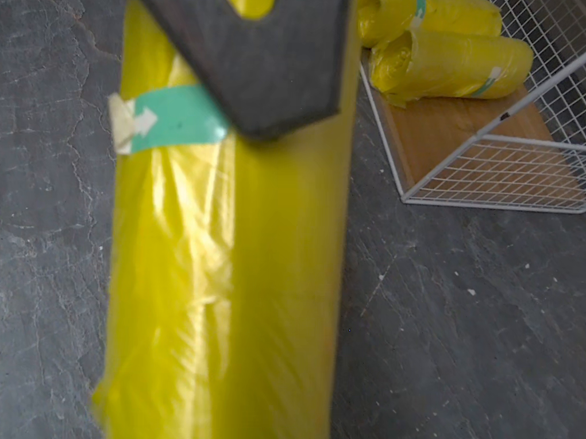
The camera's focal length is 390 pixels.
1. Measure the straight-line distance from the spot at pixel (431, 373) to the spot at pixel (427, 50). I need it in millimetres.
approx 233mm
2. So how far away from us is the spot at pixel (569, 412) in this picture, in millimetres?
The camera is 316mm from the spot at pixel (569, 412).
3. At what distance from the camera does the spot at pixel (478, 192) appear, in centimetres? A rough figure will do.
Roughly 37cm from the viewpoint.
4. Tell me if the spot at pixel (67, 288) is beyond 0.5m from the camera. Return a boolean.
false
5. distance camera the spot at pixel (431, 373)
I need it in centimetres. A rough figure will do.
Roughly 28cm from the viewpoint.
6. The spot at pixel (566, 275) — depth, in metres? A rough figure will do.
It's 0.38m away.
